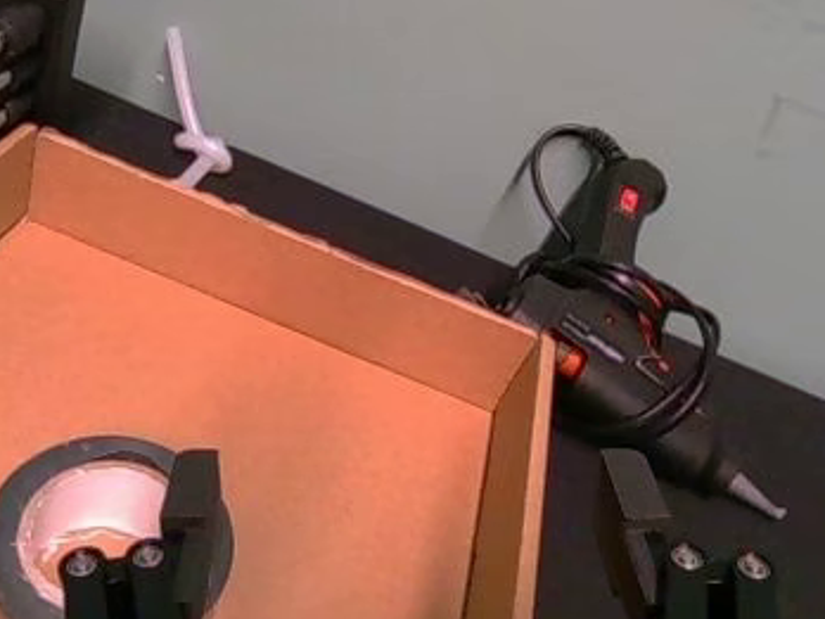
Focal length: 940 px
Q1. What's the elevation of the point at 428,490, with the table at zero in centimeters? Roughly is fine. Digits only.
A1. 0

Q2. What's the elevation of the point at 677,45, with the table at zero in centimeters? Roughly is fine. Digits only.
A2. 12

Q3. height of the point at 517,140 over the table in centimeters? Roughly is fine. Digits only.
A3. 5

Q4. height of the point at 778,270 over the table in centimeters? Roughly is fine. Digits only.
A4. 4

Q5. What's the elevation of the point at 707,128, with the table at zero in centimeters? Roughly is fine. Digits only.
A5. 9

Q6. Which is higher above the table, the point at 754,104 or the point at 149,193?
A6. point at 754,104

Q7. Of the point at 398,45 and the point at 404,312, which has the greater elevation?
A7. point at 398,45

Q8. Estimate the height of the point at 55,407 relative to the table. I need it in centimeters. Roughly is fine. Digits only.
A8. 0

